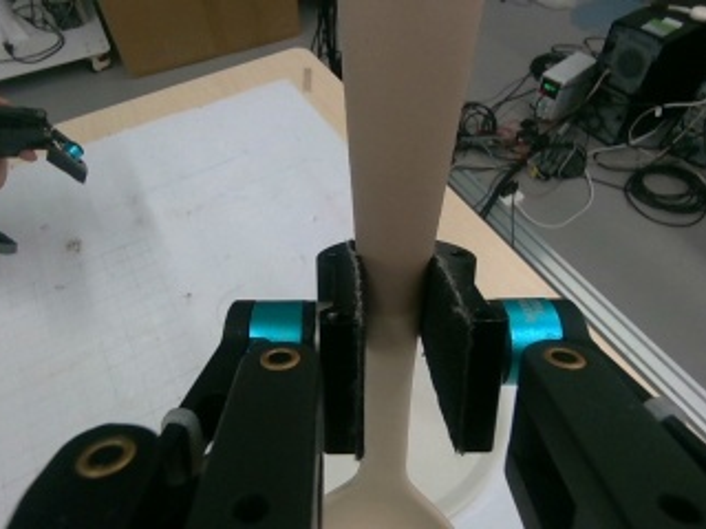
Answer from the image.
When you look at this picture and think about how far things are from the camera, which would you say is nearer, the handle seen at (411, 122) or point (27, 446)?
handle seen at (411, 122)
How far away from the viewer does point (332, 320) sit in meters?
0.076
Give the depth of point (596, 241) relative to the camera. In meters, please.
1.342
